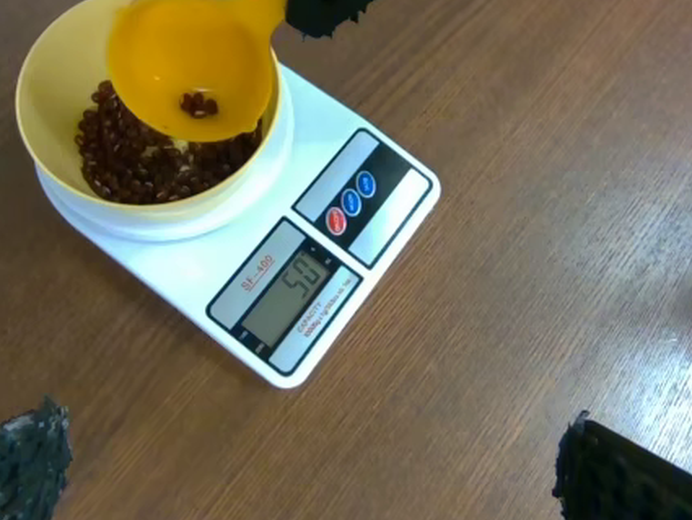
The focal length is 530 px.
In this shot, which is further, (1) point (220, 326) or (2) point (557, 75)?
(2) point (557, 75)

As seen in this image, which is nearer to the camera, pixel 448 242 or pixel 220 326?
pixel 220 326

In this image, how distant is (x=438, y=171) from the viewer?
0.336 metres

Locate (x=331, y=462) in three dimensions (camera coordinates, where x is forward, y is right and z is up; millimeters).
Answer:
(274, -8, -105)

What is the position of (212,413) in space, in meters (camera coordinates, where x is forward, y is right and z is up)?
(0.275, -0.070, -0.081)

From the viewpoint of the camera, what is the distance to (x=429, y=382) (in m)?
0.293

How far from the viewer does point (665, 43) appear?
15.35 inches

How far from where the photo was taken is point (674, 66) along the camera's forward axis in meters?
0.384

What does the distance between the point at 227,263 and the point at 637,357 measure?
0.240 meters

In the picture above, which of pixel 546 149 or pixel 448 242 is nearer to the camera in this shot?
pixel 448 242

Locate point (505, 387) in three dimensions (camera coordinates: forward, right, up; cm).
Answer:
(29.7, 8.8, -7.0)

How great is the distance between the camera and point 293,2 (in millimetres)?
184

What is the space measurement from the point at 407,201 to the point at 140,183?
0.148 meters

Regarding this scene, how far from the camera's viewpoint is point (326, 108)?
31.5 cm

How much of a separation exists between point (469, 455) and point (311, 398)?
0.089 m

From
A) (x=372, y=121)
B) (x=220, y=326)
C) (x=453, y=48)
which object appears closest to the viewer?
(x=220, y=326)

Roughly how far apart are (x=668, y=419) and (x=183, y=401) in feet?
0.878

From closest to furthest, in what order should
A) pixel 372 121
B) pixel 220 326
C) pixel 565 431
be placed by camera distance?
pixel 220 326 < pixel 565 431 < pixel 372 121

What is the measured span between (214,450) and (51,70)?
0.207m

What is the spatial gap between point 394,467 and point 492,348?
86mm

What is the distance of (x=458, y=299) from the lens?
0.310 m

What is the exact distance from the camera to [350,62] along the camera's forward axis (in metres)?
0.356

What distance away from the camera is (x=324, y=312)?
28.2 centimetres
